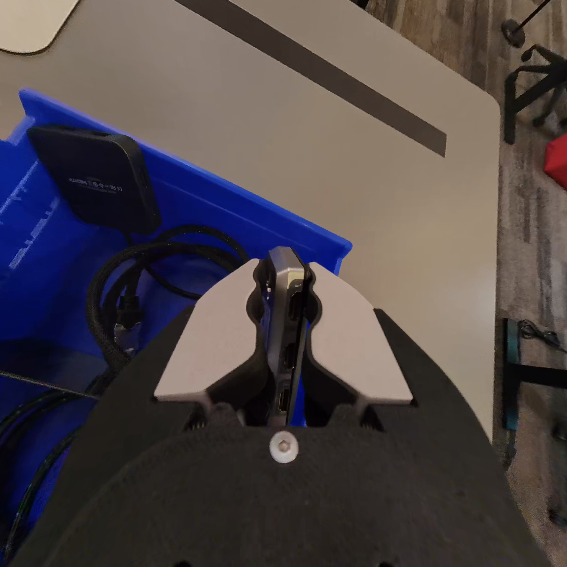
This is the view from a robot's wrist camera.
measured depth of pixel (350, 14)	0.371 m
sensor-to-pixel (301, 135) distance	0.304 m
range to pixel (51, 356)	0.171 m
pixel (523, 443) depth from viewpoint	1.227 m
